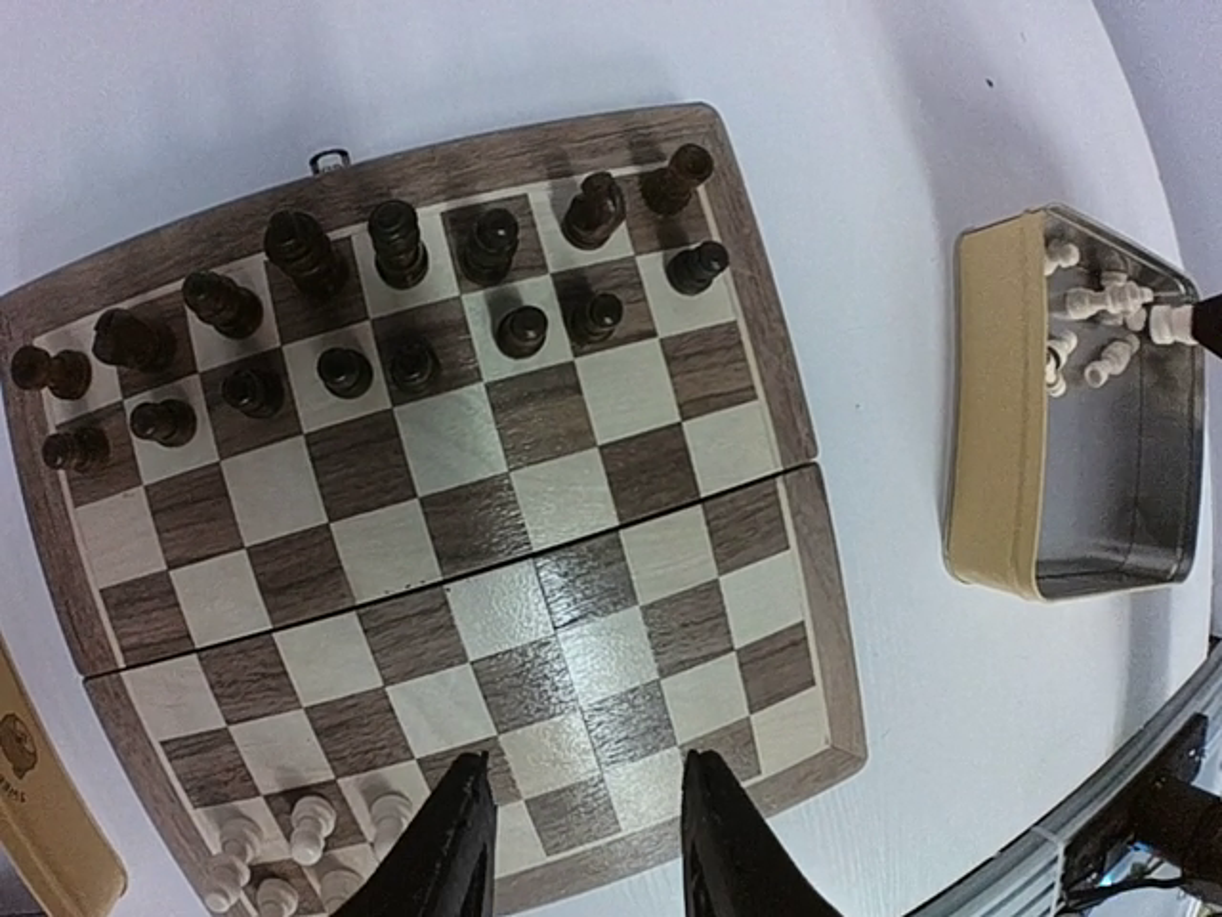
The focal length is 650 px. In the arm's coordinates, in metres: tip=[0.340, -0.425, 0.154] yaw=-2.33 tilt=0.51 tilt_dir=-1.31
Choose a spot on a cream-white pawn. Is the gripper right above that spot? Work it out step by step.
Cream-white pawn: pixel (312, 816)
Spot straight below the gripper: (491, 603)
Offset right in the picture ≈ -0.067 m
Offset up in the picture ≈ -0.076 m
Picture right, in the arm's axes = (cos(yaw), sin(yaw)) = (cos(-2.33), sin(-2.33)) = (-0.688, -0.725)
Picture up, in the arm's axes = (-sin(yaw), cos(yaw)) = (0.725, -0.688)
Move = offset right * picture right + offset up * picture up = -0.067 * (-0.688, -0.725) + (-0.076) * (0.725, -0.688) = (-0.009, 0.101) m
Goal = tip + move = (0.340, -0.425) + (-0.009, 0.101) = (0.331, -0.324) m
Distance to move = sqrt((-0.009)^2 + 0.101^2) = 0.101 m
Lined up (within 0.02 m)? 0.101 >= 0.02, so no
